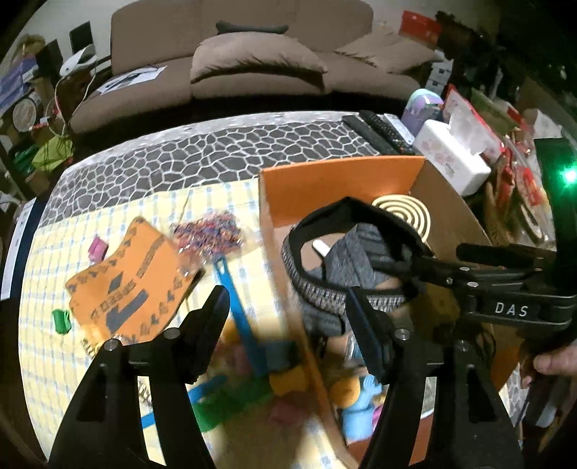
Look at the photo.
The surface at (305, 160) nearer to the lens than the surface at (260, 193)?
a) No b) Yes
a)
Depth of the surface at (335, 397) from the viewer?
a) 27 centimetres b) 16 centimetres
b)
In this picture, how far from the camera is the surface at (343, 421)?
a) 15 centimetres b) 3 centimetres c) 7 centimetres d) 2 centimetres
a)
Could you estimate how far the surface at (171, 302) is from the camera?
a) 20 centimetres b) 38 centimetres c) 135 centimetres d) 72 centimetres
a)
